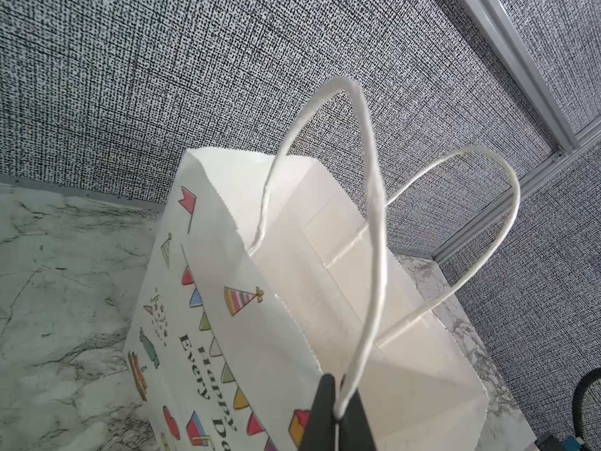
Operator: Checking: how far is the spot at (x=231, y=291) from my camera right now (centimeters)?
Robot: 14.5
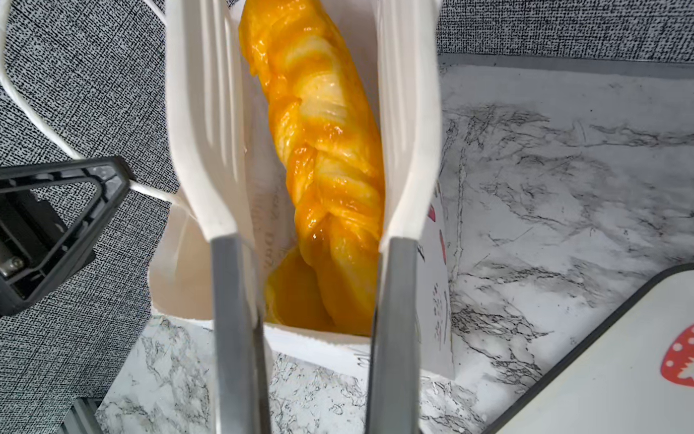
Operator: Checking: how far is the spot at (x=515, y=317) from my camera right now (centimeters)?
Robot: 33.5
